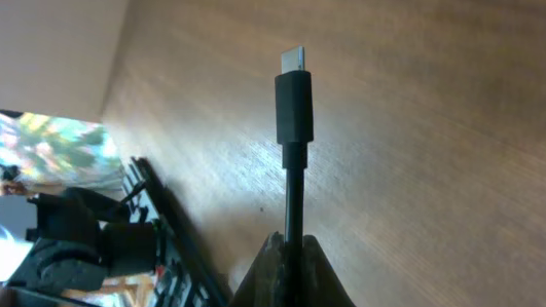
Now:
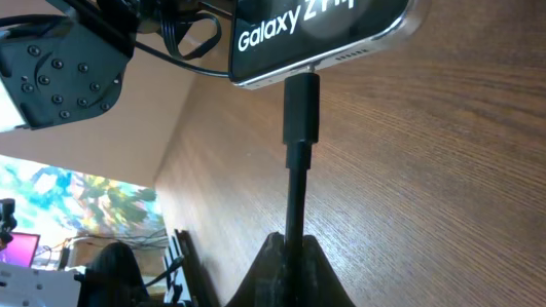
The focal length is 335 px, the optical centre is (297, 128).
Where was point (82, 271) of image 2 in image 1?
[35, 195]
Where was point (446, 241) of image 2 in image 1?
[412, 119]
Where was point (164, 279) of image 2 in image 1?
[126, 204]
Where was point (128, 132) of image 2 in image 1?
[60, 63]
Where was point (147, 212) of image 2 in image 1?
[95, 156]
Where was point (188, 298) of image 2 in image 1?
[156, 216]
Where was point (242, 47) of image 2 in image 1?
moved
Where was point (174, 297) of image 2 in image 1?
[140, 218]
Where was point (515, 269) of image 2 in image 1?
[475, 131]
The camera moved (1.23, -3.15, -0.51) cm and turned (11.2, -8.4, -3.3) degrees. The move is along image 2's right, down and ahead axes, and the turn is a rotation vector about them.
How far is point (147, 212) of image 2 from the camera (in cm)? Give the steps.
Same point in image 1: (95, 156)
Lens distortion: small
Without the rotation = (95, 156) rotated by (-11.2, 8.4, 3.3) degrees = (149, 209)
Disparity in y = 209 - 212 = -3 px, too small to triangulate
Depth by eye ~ 246.6 cm
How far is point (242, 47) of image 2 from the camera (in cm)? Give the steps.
Same point in image 1: it moved, so can't triangulate
Depth by eye ~ 11.4 cm
